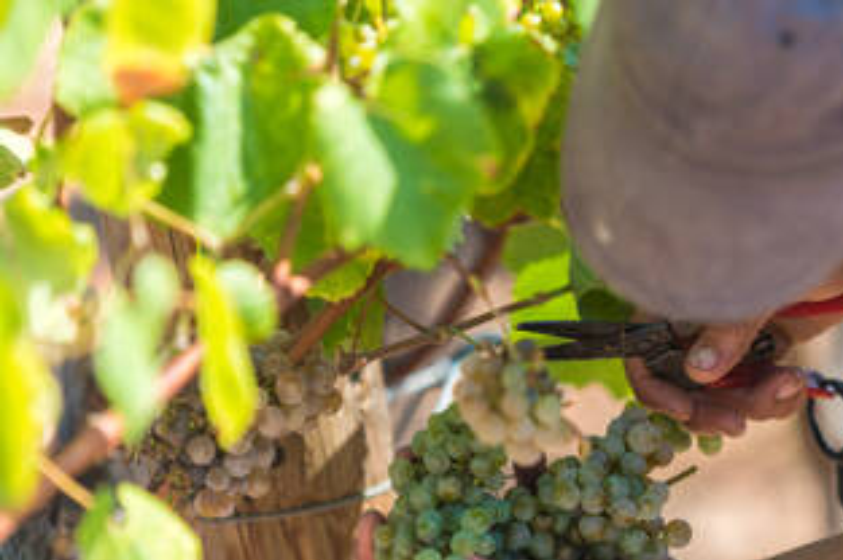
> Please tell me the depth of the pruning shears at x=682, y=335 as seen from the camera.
Close to 1.24 metres.
